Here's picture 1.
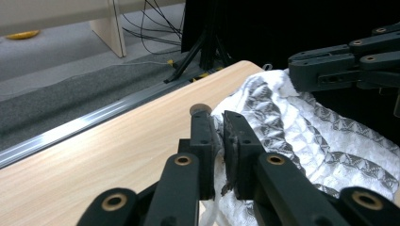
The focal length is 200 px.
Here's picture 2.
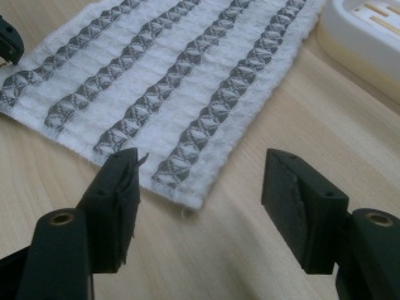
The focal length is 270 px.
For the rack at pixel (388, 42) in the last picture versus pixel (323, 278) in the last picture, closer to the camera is pixel (323, 278) in the last picture.
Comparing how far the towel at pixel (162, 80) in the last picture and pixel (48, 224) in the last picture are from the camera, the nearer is pixel (48, 224) in the last picture.
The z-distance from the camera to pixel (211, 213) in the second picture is 12 cm.
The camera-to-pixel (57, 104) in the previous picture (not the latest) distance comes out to 120 cm.
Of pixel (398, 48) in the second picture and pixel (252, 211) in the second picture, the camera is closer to pixel (252, 211) in the second picture.
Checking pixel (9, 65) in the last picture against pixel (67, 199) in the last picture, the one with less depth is pixel (67, 199) in the last picture.
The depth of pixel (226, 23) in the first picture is 134 cm.
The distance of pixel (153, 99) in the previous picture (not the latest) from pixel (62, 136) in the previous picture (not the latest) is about 54 cm.
